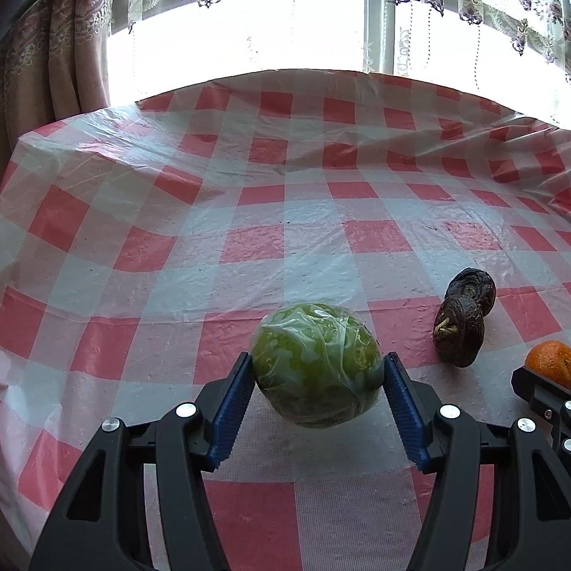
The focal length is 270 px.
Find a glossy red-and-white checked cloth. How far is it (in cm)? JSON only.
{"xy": [147, 233], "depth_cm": 24.1}
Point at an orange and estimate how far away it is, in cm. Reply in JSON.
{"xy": [545, 357], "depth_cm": 11.1}
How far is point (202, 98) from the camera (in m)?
0.35
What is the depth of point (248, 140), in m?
0.37
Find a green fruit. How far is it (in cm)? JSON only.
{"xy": [316, 359], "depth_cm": 9.6}
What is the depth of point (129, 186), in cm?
22.9
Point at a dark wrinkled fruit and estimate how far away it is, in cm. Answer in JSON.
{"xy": [457, 334], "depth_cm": 12.9}
